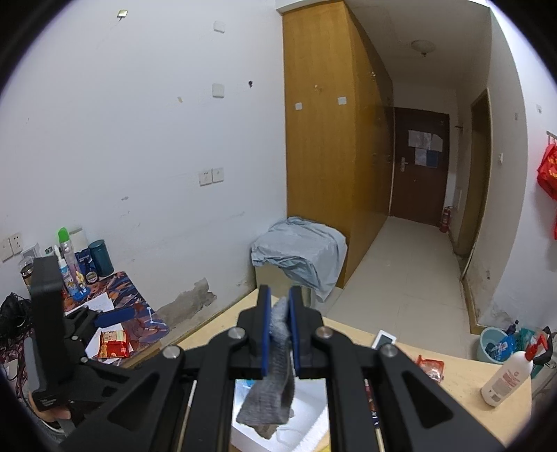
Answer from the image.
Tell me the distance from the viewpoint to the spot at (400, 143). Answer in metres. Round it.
3.08 metres.
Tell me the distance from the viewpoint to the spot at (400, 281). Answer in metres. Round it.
1.83 metres.
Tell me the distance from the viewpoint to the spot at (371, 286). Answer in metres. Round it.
1.82 metres.
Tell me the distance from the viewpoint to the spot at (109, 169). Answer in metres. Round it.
0.68 metres.
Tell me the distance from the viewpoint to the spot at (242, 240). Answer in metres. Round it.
1.50 metres.
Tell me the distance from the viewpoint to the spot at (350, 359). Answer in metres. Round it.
0.06 metres.
